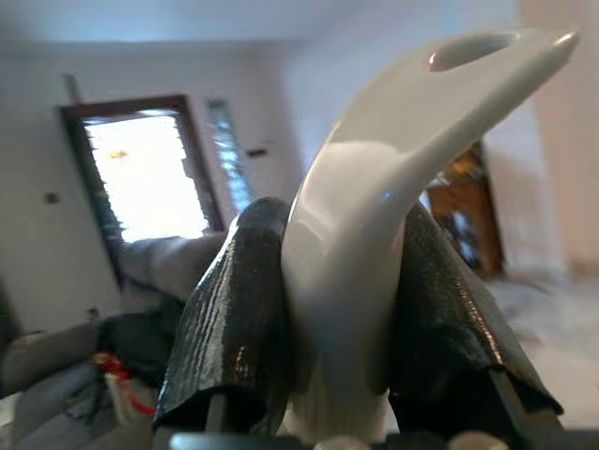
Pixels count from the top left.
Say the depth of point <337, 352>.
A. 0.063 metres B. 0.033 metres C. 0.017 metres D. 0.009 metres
A.
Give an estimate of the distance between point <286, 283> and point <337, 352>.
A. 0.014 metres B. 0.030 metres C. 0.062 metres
A.
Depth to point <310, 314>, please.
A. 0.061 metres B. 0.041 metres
A.
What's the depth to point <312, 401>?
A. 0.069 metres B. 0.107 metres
A.
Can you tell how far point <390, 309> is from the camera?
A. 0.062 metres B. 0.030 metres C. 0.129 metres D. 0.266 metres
A.
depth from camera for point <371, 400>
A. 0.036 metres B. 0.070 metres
B.
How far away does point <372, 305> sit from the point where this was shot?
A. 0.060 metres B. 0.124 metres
A.
